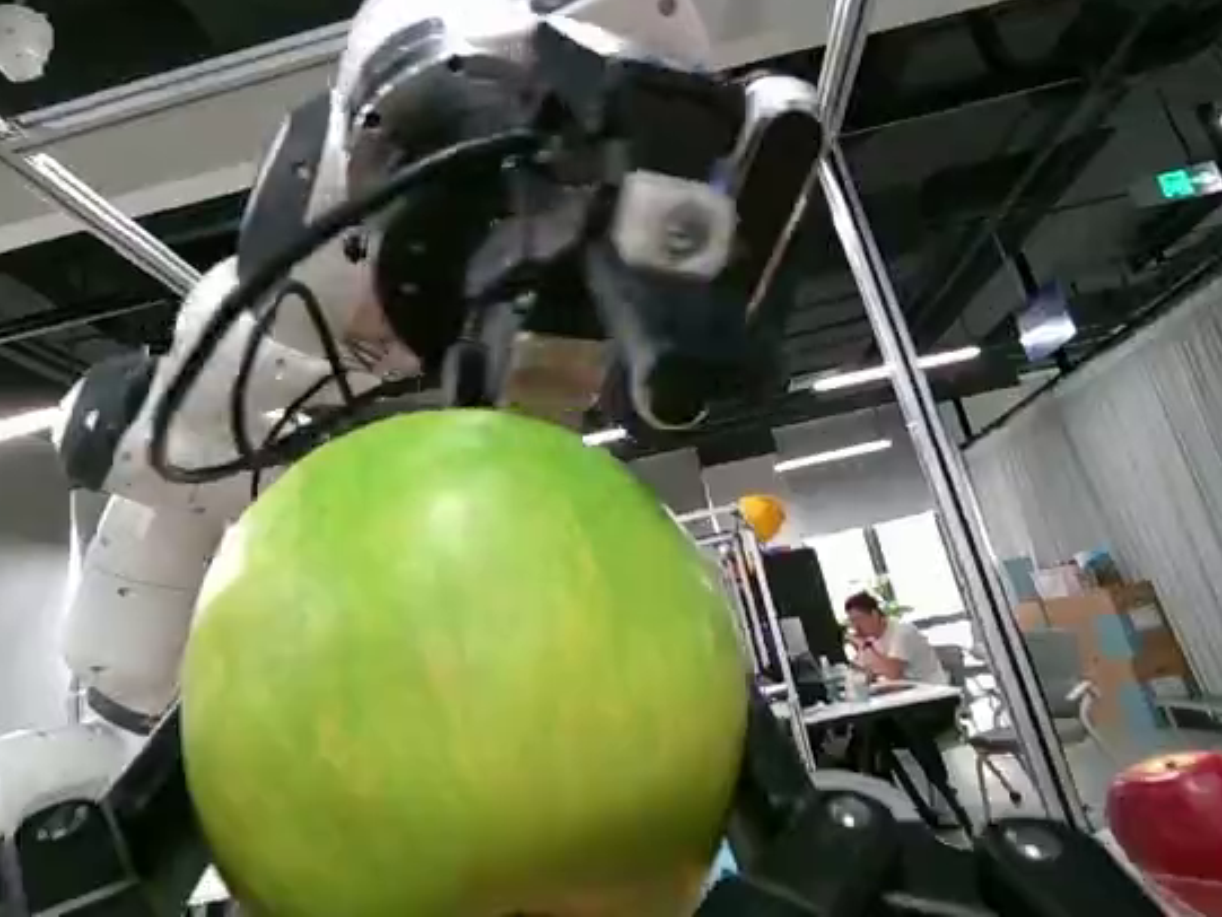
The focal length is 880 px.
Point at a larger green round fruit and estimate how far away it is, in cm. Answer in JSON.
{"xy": [466, 669], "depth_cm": 9.8}
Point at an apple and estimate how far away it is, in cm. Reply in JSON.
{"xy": [1177, 809], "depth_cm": 44.3}
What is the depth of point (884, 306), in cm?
136.5
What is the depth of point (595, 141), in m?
0.204
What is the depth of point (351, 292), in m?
0.329
